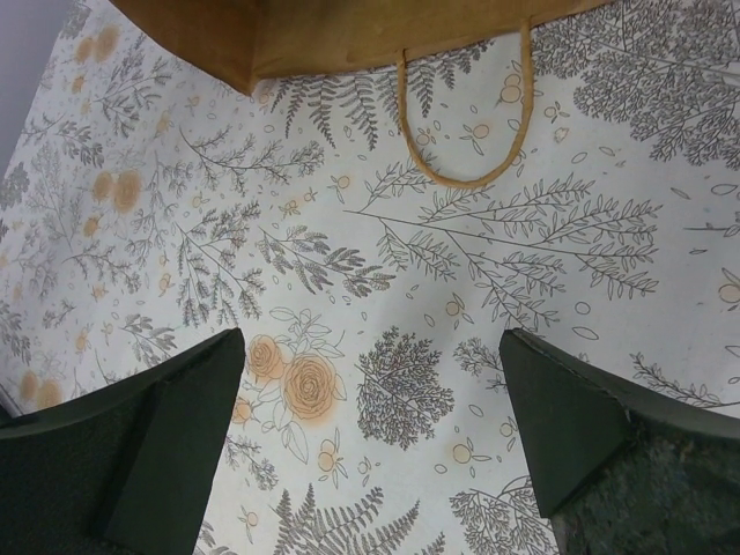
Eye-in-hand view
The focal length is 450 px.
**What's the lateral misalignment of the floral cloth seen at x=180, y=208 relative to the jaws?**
It comes to 0.153m to the left.

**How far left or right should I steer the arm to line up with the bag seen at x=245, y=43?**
0.092m to the left to line up with the bag.

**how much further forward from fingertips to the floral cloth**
0.192m from the fingertips.

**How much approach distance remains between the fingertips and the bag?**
Something like 0.255m.

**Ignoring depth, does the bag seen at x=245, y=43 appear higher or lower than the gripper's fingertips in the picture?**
In the picture, the bag seen at x=245, y=43 appears higher than the gripper's fingertips.

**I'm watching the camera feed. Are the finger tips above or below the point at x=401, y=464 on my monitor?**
In the shot, the finger tips are above the point at x=401, y=464.

